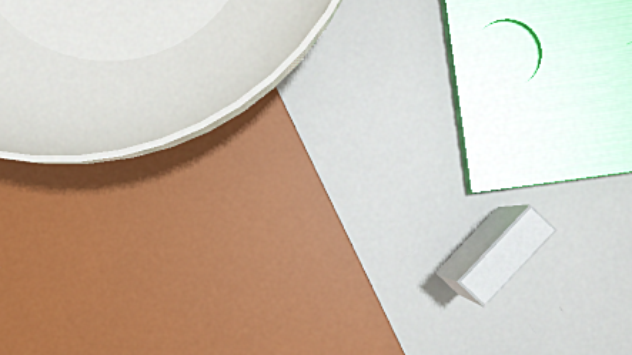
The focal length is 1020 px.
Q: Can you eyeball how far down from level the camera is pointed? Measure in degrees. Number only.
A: 87
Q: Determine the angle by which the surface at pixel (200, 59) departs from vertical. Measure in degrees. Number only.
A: 53
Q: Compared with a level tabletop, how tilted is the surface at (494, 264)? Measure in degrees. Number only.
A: 0
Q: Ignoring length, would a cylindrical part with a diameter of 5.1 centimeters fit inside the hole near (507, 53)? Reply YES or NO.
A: NO
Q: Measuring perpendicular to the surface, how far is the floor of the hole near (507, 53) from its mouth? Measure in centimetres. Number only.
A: 0.5
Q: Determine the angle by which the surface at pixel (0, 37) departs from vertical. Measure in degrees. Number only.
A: 53
